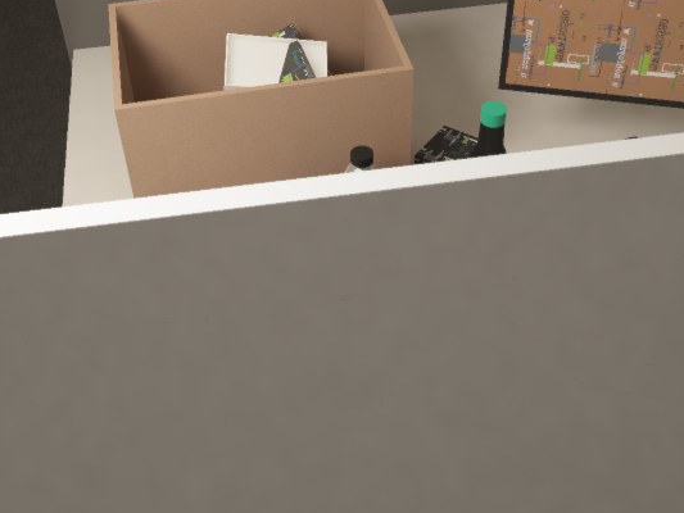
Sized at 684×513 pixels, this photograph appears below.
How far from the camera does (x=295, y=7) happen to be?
1437 mm

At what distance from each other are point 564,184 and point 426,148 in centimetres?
81.7

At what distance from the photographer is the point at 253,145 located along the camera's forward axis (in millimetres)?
1284

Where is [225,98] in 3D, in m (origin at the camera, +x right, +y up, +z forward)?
(-0.146, 0.199, 1.223)

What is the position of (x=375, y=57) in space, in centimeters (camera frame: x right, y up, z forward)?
(4.9, 29.3, 143.6)

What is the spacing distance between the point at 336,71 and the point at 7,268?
994 millimetres

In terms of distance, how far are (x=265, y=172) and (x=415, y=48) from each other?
1.619 feet

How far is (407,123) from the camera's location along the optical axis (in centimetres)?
131.0

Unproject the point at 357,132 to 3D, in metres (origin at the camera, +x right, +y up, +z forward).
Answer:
(0.020, 0.165, 1.304)

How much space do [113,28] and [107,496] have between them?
0.755 metres

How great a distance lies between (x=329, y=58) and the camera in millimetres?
1511

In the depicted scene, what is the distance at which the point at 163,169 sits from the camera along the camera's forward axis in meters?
1.282

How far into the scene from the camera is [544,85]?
134.8 cm

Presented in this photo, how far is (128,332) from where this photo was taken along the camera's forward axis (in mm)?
661

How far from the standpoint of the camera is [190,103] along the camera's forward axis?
1218 mm

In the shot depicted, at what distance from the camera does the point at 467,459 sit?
836mm
